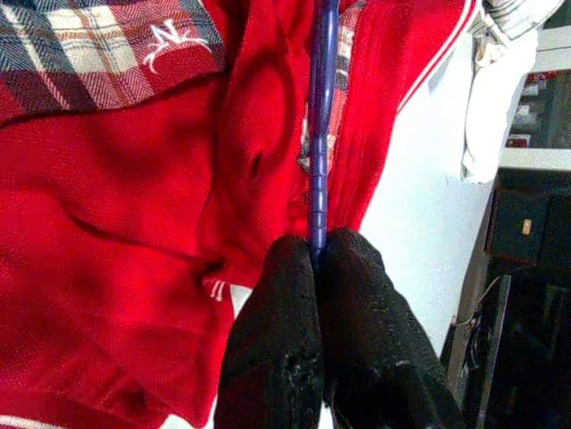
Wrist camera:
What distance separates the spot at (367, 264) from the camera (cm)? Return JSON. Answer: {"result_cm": 7.8}
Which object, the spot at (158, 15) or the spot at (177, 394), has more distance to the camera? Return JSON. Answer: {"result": "spot at (177, 394)"}
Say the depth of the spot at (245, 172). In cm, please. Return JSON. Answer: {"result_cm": 15.1}
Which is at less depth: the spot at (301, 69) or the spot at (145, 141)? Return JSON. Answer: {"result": "spot at (145, 141)"}
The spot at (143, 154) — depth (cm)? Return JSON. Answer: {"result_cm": 13.2}
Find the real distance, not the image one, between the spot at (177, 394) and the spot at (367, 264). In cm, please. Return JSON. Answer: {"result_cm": 11.2}
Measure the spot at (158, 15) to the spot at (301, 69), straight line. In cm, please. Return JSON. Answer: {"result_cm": 6.9}
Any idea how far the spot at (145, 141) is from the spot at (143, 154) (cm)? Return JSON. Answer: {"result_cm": 0.5}
